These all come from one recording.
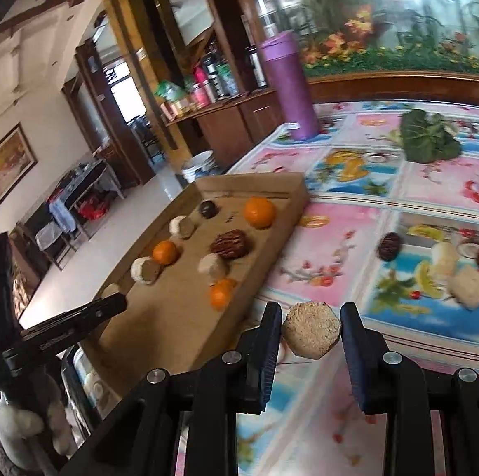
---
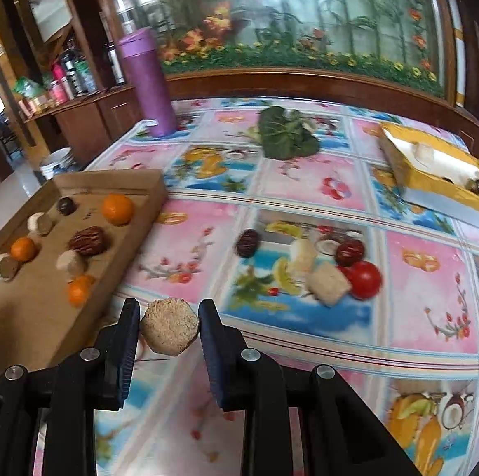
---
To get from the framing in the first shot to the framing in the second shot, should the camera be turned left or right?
right
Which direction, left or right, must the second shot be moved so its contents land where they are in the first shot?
right
